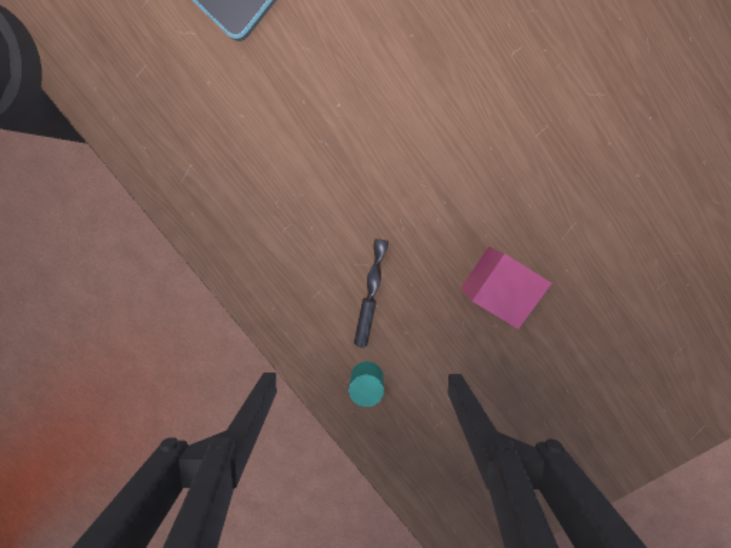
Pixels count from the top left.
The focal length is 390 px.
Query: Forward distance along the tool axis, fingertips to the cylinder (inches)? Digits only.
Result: 5.0
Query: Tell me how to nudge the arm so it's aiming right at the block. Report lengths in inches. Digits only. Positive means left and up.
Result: (-3.9, 0.5)
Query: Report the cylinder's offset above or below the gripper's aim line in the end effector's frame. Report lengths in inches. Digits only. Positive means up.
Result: -2.7
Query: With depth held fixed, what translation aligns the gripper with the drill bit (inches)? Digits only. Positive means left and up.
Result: (-0.3, 0.1)
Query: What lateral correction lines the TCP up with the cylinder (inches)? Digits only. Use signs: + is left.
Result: -0.1
